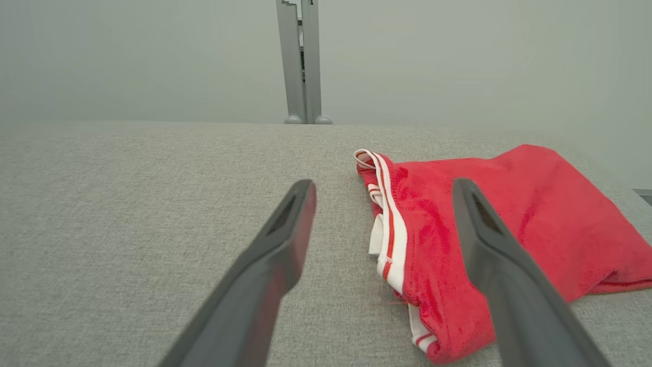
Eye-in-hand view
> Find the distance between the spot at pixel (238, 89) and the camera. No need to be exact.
Roughly 73 centimeters from the viewpoint.
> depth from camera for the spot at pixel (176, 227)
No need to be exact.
Its depth is about 28 centimeters.
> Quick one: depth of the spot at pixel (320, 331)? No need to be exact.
21 centimeters, roughly.
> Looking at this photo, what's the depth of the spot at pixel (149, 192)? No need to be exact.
It's about 32 centimeters away.
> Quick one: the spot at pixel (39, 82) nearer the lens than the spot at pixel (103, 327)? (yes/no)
no
